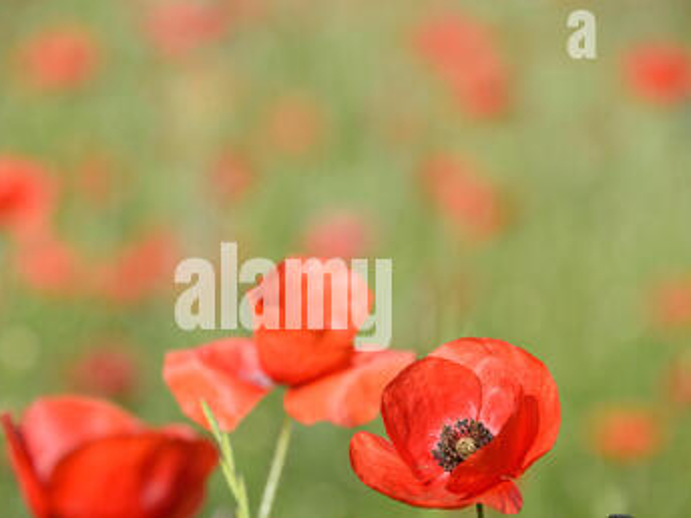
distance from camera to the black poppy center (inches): 21
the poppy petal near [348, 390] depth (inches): 21
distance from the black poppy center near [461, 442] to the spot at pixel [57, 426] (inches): 6
